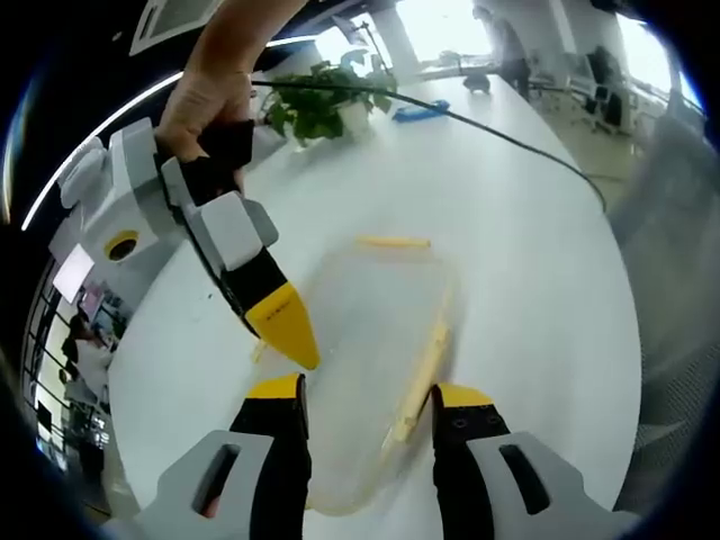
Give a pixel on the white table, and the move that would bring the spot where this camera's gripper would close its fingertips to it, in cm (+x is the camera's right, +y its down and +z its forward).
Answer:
[530, 260], offset (15.7, -6.2, 6.4)

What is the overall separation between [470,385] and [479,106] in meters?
0.757

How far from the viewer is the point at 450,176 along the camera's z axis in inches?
12.84

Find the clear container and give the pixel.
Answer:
(377,339)

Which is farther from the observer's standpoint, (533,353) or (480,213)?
(480,213)

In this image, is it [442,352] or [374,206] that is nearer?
[442,352]

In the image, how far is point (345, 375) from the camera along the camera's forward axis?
19.0 cm

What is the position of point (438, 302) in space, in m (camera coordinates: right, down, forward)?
(0.063, 0.026, 0.203)

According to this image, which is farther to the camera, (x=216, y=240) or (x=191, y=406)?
(x=191, y=406)

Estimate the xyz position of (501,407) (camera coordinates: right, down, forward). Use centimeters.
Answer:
(9.2, 9.3, 12.6)

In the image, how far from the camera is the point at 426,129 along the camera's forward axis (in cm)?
50.2

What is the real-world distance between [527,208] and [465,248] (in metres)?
0.101

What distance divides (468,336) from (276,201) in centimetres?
51.4

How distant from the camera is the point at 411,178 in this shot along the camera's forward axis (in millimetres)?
359

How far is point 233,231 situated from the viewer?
0.295 ft

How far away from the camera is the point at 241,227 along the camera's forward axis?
0.092 m

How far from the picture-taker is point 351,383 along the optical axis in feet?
0.601

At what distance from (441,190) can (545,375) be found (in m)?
0.263

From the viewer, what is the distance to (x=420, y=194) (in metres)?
0.321
